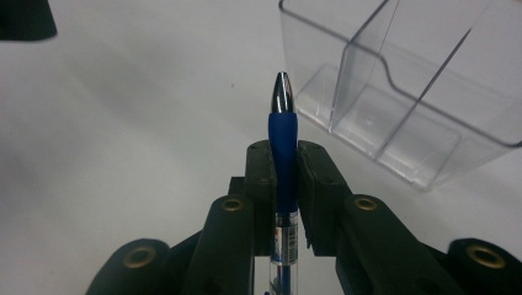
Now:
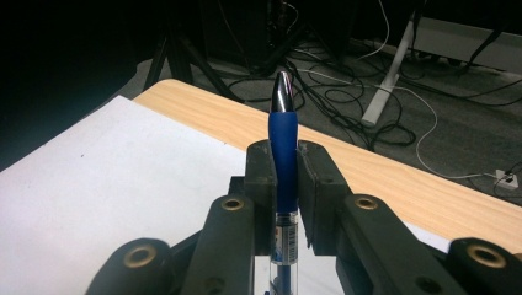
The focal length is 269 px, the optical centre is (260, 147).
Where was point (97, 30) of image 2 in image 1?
out of view
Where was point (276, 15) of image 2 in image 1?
out of view
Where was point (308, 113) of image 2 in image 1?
out of view
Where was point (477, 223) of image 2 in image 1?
out of view
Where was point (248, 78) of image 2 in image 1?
out of view
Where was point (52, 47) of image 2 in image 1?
out of view
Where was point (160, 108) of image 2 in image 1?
out of view
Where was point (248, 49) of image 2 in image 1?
out of view
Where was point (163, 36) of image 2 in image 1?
out of view
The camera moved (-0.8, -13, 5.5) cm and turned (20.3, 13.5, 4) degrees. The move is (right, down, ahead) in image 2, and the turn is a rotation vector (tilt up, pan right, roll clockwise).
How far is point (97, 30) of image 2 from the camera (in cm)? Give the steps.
In image 1: out of view, so can't triangulate
Estimated depth ≈ 82.4 cm
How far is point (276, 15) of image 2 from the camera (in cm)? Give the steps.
In image 1: out of view, so can't triangulate
Estimated depth ≈ 151.7 cm
